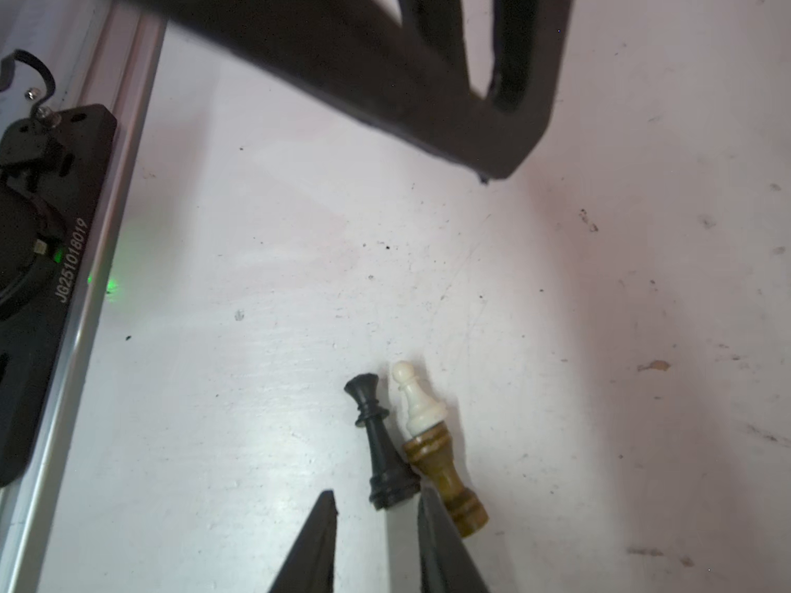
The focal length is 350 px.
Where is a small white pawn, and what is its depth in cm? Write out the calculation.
Pixel: (425, 411)
Opposite edges: (395, 364), (431, 427)
Size in the image = √((431 − 395)² + (427 − 364)²) = 73 px
True size ≈ 2.5 cm
Distance = focal length × true size ÷ size in the image = 350 × 2.5 ÷ 73 = 12.0 cm
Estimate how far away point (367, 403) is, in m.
0.127
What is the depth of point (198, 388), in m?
0.149
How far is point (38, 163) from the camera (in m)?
0.188
